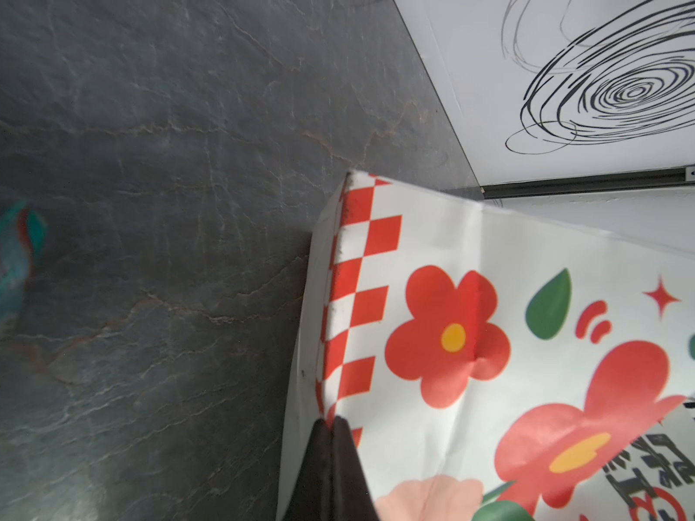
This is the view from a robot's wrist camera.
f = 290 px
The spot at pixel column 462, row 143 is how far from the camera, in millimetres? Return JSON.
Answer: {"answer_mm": 620}
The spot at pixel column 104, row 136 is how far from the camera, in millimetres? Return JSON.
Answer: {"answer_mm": 99}
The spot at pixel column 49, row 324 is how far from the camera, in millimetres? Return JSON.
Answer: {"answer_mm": 88}
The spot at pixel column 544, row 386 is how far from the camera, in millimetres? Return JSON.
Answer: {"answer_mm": 113}
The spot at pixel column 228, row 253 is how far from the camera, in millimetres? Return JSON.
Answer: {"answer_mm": 144}
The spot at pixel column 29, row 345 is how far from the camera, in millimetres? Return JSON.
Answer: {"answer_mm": 85}
